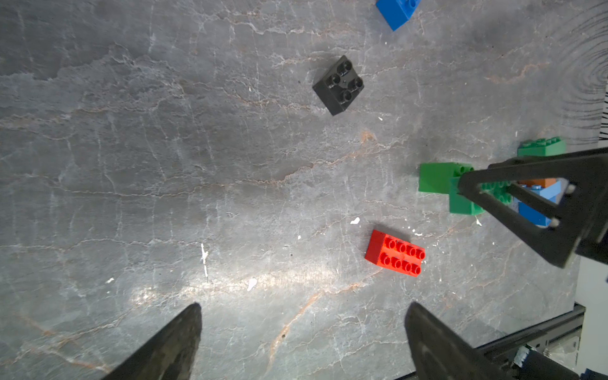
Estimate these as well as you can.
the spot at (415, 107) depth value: 24.4 cm
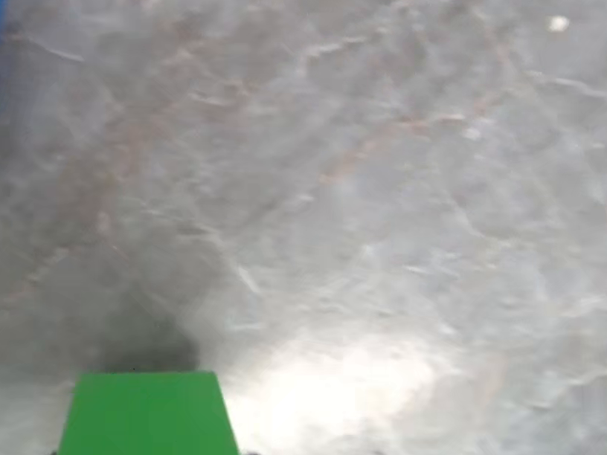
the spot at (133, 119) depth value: 10.5 cm
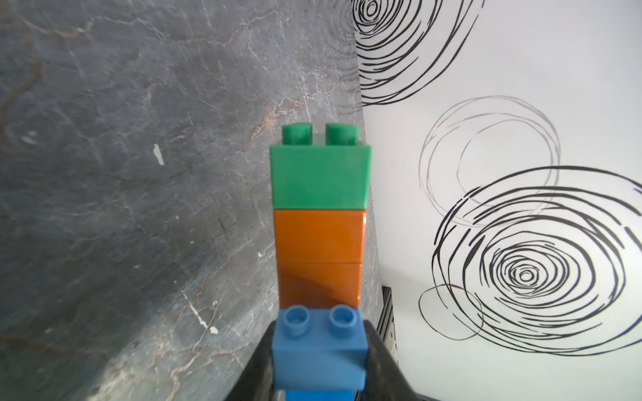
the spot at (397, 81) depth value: 39.9 cm
